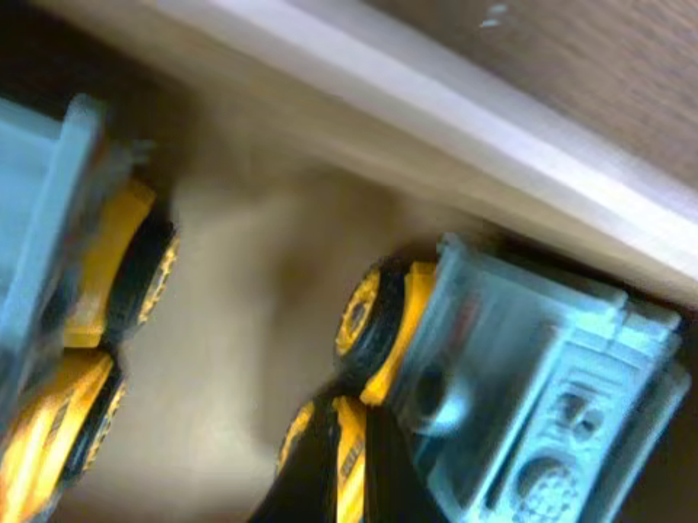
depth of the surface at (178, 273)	13.6 centimetres
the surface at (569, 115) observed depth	15.2 centimetres
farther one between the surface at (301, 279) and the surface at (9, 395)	the surface at (301, 279)
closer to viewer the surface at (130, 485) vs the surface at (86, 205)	the surface at (86, 205)
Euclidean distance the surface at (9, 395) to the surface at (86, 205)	3.4 centimetres
